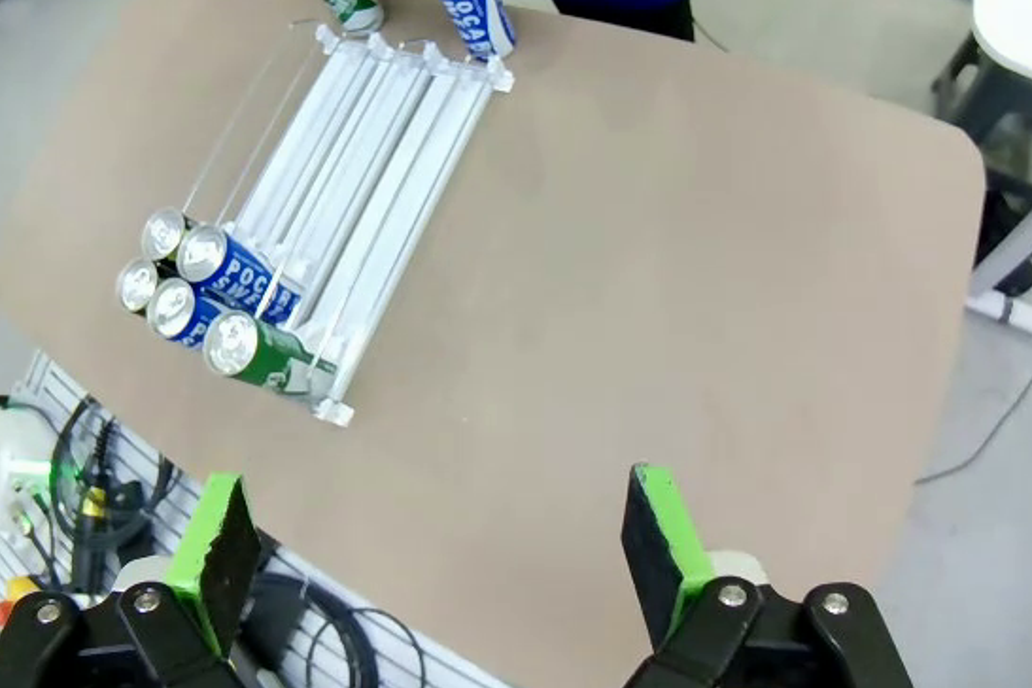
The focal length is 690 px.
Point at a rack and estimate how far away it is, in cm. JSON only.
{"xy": [343, 199], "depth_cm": 68.8}
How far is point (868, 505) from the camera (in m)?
0.44
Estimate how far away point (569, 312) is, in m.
0.58
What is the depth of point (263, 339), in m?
0.51
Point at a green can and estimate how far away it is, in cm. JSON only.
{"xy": [246, 350], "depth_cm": 50.2}
